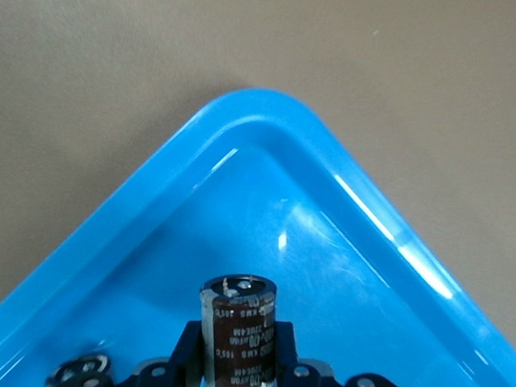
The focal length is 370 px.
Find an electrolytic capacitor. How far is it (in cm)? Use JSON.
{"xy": [239, 344], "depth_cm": 13.5}
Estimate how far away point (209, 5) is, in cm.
17.5
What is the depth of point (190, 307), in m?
0.196
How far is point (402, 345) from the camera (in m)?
0.216
